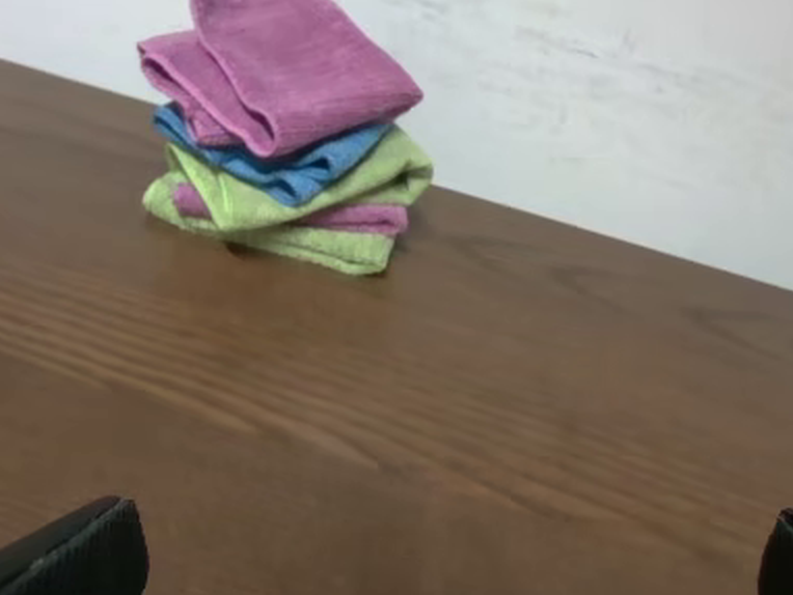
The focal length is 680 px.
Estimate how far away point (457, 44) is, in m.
0.602
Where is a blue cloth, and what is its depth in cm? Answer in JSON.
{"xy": [293, 175], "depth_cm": 41.8}
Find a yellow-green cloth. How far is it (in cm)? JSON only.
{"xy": [387, 181], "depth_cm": 45.5}
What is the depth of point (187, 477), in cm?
29.3
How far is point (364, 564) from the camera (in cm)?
28.0
